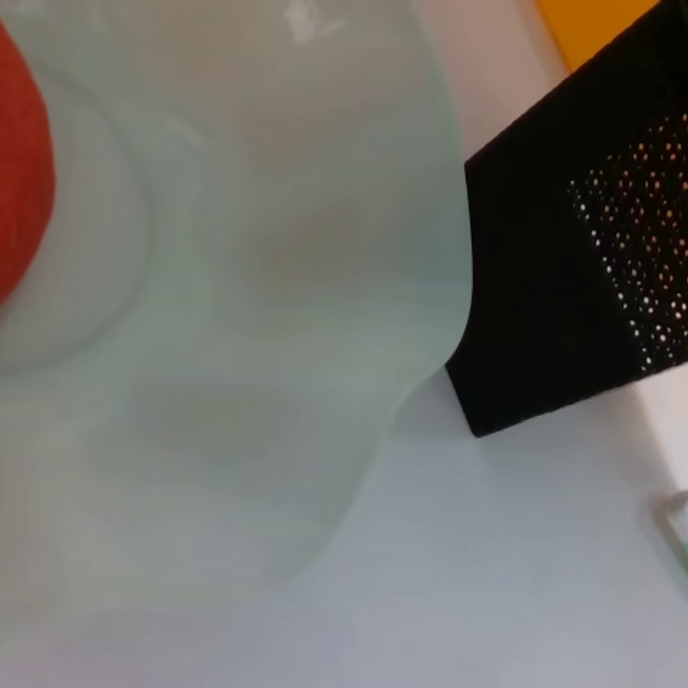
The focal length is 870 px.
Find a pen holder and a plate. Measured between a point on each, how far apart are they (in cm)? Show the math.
Pen holder: pixel (612, 244), depth ≈ 20.2 cm
Plate: pixel (268, 287), depth ≈ 23.2 cm
Difference across the image ≈ 8.1 cm
Depth difference = 23.2 - 20.2 = 3.0 cm
Straight-line distance = √(difference across the image² + depth difference²) = √(8.1² + 3.0²) = 8.6 cm
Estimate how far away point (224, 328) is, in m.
0.226
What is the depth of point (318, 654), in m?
0.214
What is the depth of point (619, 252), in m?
0.201
